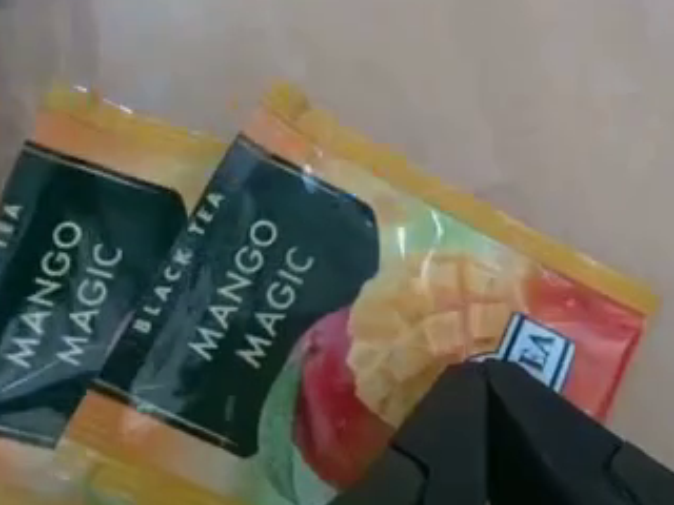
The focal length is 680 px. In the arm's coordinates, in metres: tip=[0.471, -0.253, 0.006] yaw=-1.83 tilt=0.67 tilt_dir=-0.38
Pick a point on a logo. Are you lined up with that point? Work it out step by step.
Logo: pixel (536, 348)
Going straight down, the gripper lands at: (471, 383)
Error right in the picture ≈ 0.012 m
Error up in the picture ≈ 0.006 m
Picture right, in the arm's axes = (cos(yaw), sin(yaw)) = (cos(-1.83), sin(-1.83)) = (-0.256, -0.967)
Picture up, in the arm's axes = (-sin(yaw), cos(yaw)) = (0.967, -0.256)
Move = error right × picture right + error up × picture up = 0.012 × (-0.256, -0.967) + 0.006 × (0.967, -0.256) = (0.003, -0.013) m
Goal = tip + move = (0.471, -0.253) + (0.003, -0.013) = (0.474, -0.266) m
Length of the move = √(0.003² + (-0.013)²) = 0.013 m
Lined up (within 0.02 m)? 0.013 < 0.02, so yes
